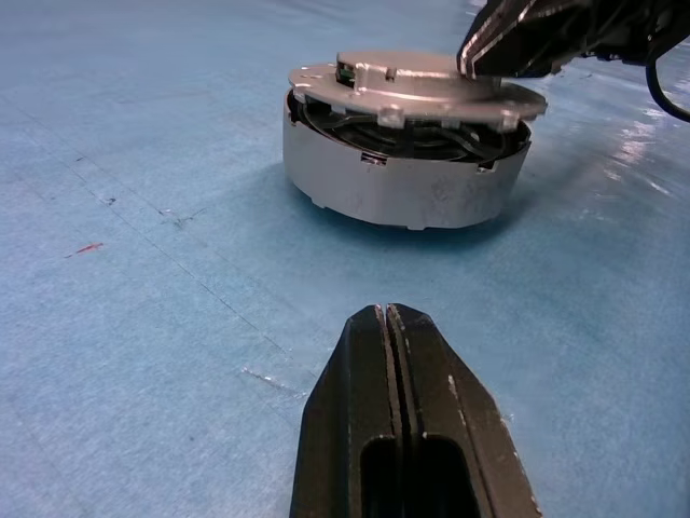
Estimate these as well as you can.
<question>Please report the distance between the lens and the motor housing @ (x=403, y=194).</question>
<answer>I'd estimate 5.3 inches.</answer>
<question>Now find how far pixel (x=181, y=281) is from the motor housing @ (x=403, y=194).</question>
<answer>Straight line: 2.8 inches.</answer>
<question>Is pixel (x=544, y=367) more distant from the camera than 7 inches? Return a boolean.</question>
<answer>False</answer>
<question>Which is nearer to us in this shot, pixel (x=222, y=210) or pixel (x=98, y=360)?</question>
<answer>Pixel (x=98, y=360) is in front.</answer>
